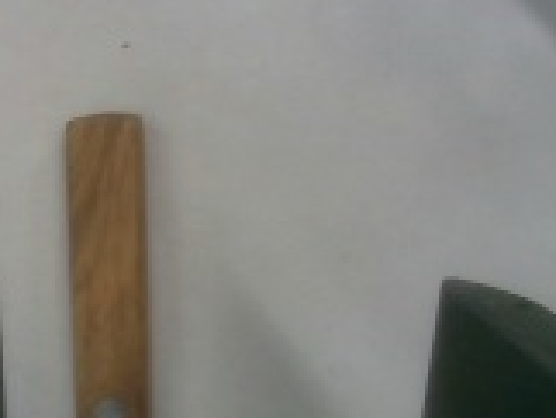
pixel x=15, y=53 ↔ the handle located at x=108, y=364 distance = 8 cm.
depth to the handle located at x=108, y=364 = 14 cm.
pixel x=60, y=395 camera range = 15 cm.
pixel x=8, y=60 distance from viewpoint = 16 cm.
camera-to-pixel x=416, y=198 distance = 16 cm.
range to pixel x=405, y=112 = 17 cm.
